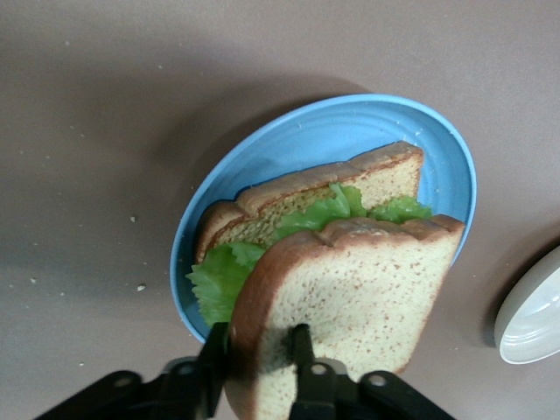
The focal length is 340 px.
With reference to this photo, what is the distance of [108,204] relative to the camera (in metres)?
0.173

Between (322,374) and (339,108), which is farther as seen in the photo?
(339,108)

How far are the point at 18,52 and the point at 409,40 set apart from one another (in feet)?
0.590

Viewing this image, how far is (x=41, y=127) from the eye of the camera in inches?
5.76

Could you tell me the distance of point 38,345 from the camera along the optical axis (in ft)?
0.670

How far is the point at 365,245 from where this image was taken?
0.493ft

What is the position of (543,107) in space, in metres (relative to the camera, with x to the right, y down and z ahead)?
(0.184, -0.075, 0.236)

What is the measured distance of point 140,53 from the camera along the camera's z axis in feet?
0.473

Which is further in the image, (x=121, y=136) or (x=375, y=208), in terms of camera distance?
(x=375, y=208)

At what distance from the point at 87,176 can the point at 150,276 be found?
0.235ft

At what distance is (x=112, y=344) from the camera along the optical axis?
22.3 centimetres

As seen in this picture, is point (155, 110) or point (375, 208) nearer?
point (155, 110)

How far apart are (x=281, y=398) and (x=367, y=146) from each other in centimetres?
14.1

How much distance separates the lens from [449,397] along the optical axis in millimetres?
463

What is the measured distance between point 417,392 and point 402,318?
87 mm

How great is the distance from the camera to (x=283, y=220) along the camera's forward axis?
7.10 inches

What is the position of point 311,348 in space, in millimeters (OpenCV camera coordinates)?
(11, 54, 134)

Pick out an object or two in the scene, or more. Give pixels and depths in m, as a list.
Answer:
- top slice (367, 297): 0.164 m
- bottom toast slice (376, 179): 0.195 m
